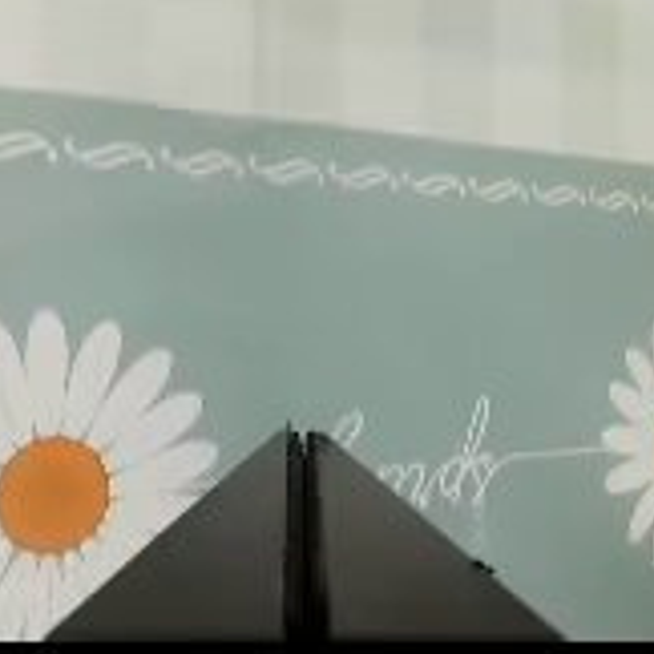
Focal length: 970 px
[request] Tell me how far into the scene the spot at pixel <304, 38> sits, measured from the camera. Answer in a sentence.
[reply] That's 0.376 meters.
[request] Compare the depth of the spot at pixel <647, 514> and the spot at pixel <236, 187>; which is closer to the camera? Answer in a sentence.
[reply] The closer one is the spot at pixel <236, 187>.
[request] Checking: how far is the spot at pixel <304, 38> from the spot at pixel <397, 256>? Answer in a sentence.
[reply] That's roughly 0.094 meters.
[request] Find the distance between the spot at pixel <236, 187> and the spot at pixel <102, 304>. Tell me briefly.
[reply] Estimated: 0.067 meters.
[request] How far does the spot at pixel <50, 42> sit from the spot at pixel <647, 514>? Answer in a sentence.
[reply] The distance is about 0.339 meters.
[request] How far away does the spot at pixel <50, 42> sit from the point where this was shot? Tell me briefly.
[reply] Around 0.326 meters.
